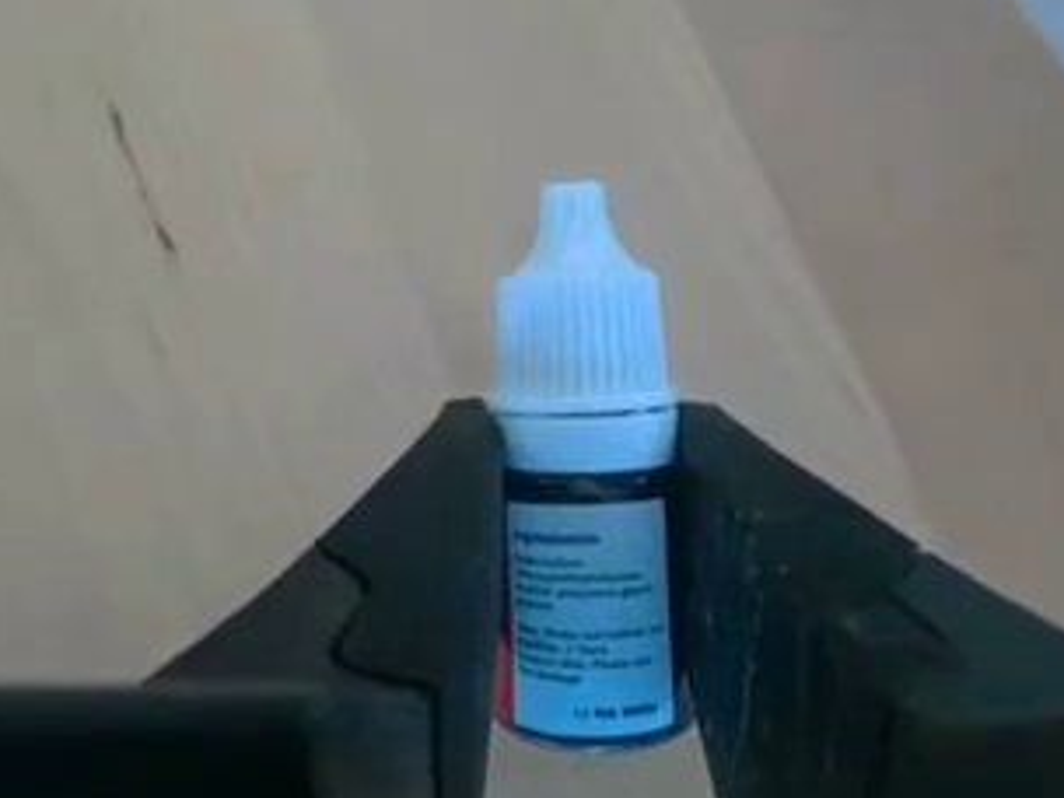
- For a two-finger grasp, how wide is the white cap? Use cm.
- A grasp on the white cap requires a jaw opening of about 1.4 cm.
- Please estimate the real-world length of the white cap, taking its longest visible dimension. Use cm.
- Taking its longest dimension, the white cap measures about 2.1 cm.
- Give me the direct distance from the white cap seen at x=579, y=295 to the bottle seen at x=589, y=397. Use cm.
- The segment joining the white cap seen at x=579, y=295 and the bottle seen at x=589, y=397 has a length of 0.9 cm.
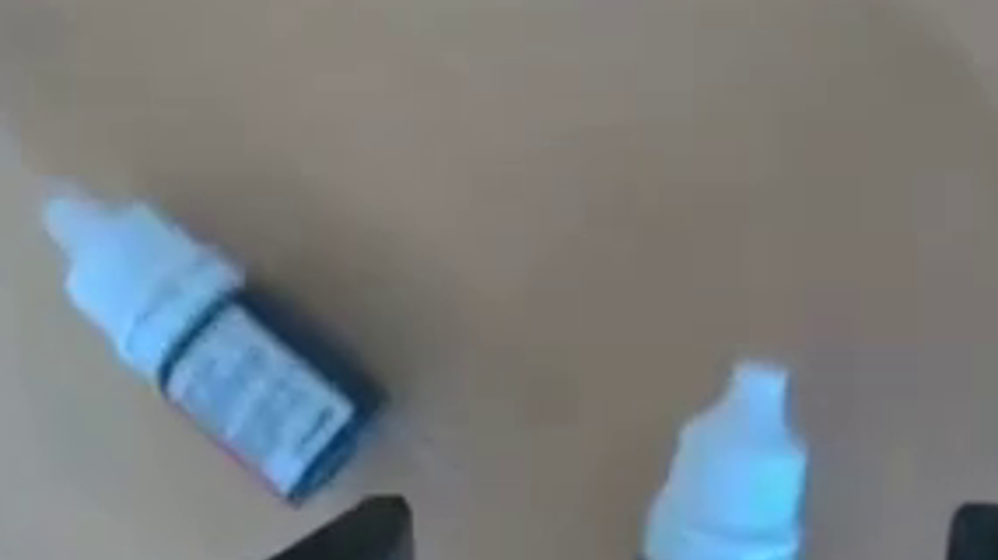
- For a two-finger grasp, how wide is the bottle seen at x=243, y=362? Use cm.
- A grasp on the bottle seen at x=243, y=362 requires a jaw opening of about 1.6 cm.
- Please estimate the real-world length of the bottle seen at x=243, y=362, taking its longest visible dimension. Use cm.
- Taking its longest dimension, the bottle seen at x=243, y=362 measures about 4.9 cm.
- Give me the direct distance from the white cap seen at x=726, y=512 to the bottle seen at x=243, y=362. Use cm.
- The segment joining the white cap seen at x=726, y=512 and the bottle seen at x=243, y=362 has a length of 5.9 cm.
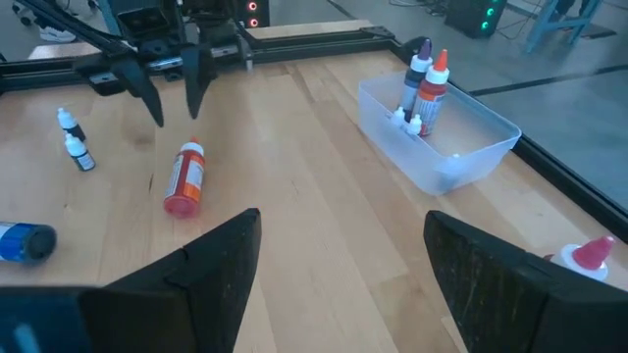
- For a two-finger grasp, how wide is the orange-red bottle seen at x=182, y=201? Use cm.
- A grasp on the orange-red bottle seen at x=182, y=201 requires a jaw opening of about 3.2 cm.
